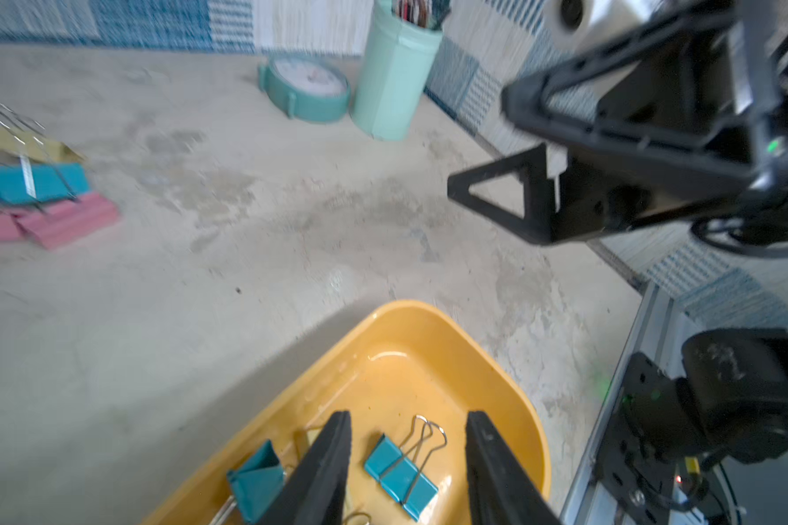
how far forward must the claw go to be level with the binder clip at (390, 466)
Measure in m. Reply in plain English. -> The approach depth from the fingertips to the binder clip at (390, 466) is about 0.064 m.
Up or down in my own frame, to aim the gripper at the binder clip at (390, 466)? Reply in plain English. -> In the tool frame, the vertical direction toward the binder clip at (390, 466) is down.
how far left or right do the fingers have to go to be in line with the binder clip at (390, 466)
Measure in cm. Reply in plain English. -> The arm's lateral step to align the jaws with the binder clip at (390, 466) is 1.4 cm left.
